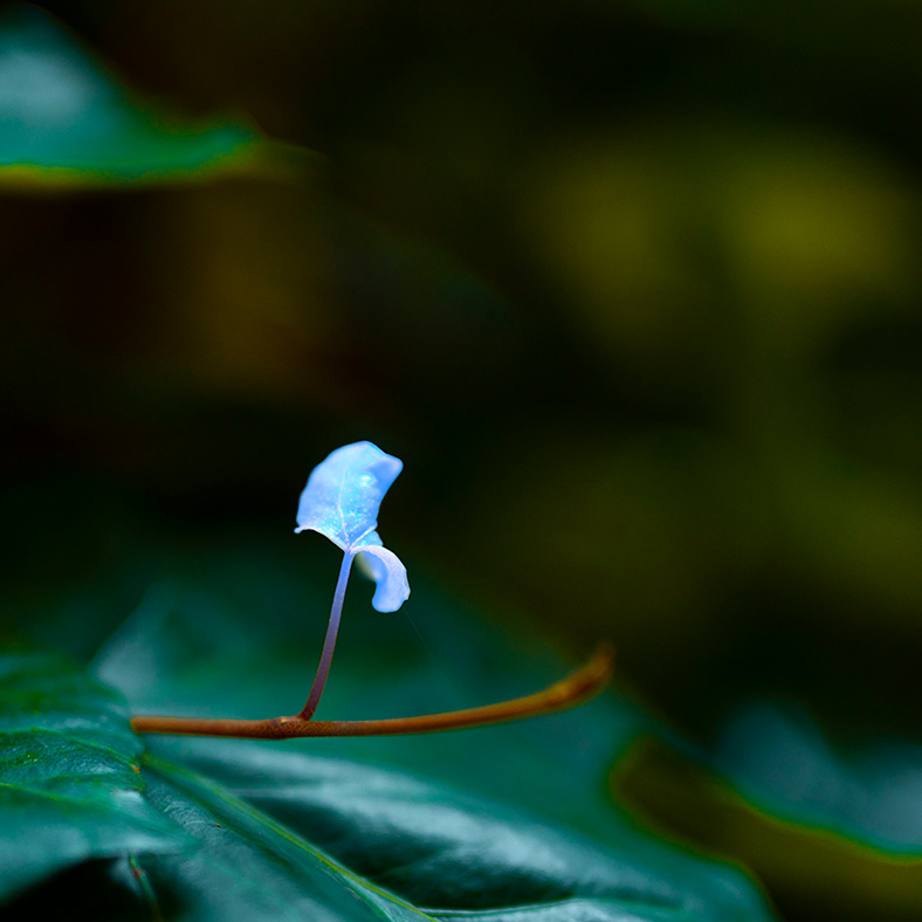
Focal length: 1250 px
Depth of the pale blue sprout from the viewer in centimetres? 9.2 cm
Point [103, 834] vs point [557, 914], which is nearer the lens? point [103, 834]
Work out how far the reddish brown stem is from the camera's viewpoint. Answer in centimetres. 9.3 cm
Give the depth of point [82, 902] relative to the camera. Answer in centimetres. 8.1 cm
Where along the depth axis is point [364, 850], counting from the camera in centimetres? 9.7 cm
